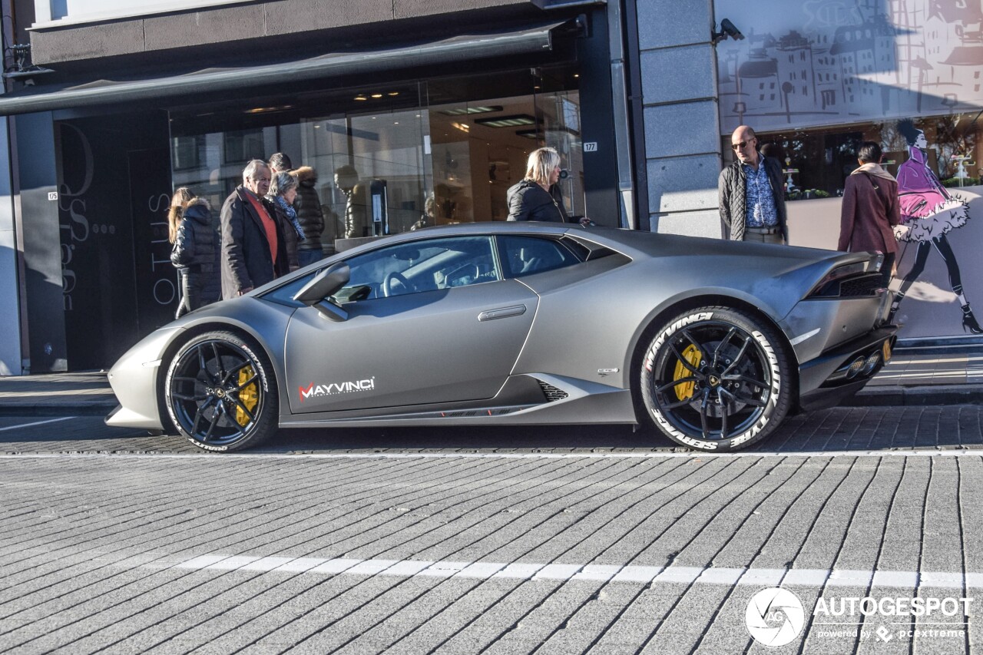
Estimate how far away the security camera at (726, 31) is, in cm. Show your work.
Edges: (711, 37), (745, 37)
Actual size ≈ 35.4 cm
Size in the image = 745 − 711 = 34 px
Focal length ≈ 1110 px
Depth = focal length × actual size ÷ size in the image = 1110 × 35.4 ÷ 34 = 1155.7 cm
